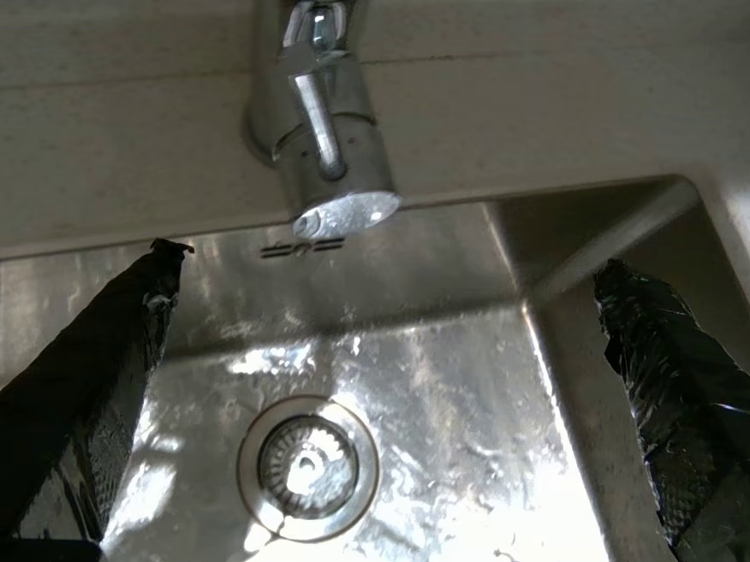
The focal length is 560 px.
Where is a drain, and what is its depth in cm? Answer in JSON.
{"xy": [307, 458], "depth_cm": 45.6}
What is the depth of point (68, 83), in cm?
29.8
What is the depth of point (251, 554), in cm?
43.0
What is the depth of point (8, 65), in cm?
28.5
